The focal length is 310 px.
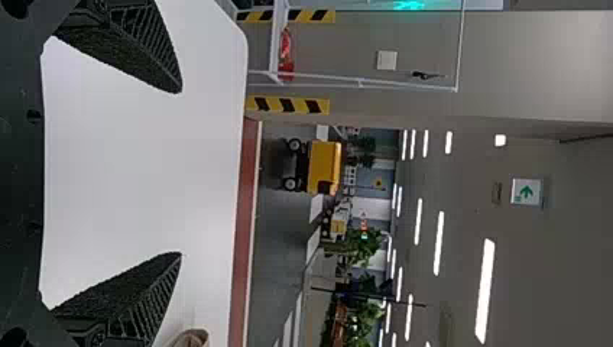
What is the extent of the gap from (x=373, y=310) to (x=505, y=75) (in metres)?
9.98

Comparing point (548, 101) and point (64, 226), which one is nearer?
point (64, 226)

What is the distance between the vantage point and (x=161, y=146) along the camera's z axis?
0.43 m

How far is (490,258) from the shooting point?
12.413 ft

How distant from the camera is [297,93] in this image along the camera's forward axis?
7.322 ft

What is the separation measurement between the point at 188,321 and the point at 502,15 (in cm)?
241.4

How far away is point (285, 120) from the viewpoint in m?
2.85

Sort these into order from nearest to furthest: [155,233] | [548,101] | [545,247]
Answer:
[155,233], [548,101], [545,247]

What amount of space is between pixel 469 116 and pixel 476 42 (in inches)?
18.72

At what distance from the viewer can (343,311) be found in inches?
407.42

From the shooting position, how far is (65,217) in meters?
0.30

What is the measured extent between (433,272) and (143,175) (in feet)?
23.27

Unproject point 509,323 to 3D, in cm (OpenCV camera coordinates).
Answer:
(211.4, 157.3, 322.7)

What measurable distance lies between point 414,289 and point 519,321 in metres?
5.47

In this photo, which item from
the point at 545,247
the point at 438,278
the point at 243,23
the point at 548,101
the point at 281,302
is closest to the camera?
the point at 548,101

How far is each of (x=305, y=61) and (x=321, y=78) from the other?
0.594 feet

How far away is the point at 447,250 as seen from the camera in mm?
5694

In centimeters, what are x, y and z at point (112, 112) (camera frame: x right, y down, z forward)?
(-21.5, -6.7, 34.3)

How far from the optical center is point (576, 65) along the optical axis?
190.2 cm

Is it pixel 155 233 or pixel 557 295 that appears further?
pixel 557 295

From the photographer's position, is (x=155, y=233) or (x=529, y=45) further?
(x=529, y=45)

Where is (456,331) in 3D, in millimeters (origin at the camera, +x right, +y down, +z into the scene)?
(2315, 2474, 4807)

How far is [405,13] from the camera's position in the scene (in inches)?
82.59
